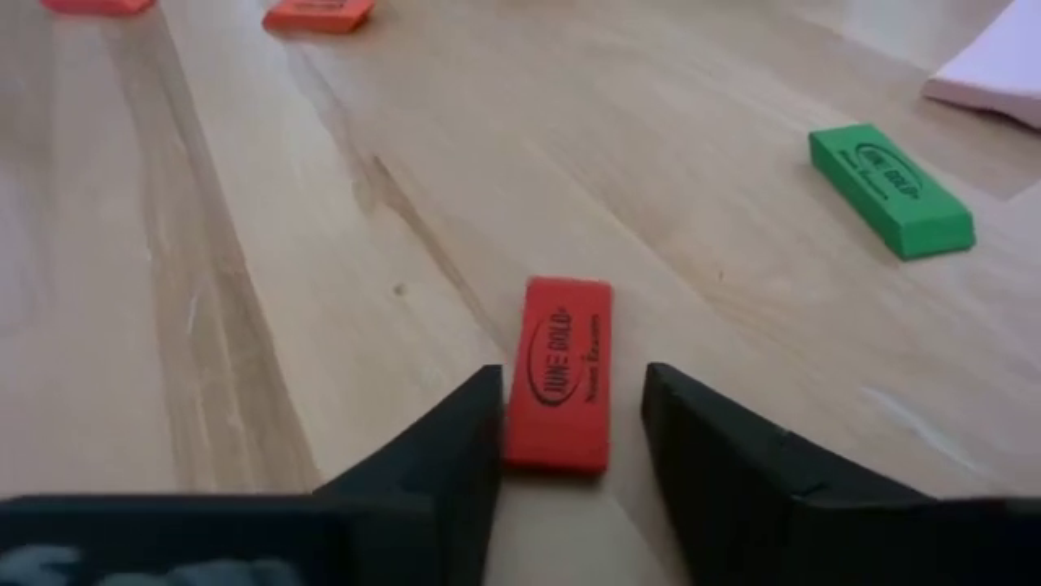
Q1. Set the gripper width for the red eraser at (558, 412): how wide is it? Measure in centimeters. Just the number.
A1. 1.8

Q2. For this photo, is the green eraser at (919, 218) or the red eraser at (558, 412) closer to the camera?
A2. red eraser

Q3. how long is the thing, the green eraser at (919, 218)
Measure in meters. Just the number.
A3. 0.044

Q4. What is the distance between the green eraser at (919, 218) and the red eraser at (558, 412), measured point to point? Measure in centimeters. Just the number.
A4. 9.9

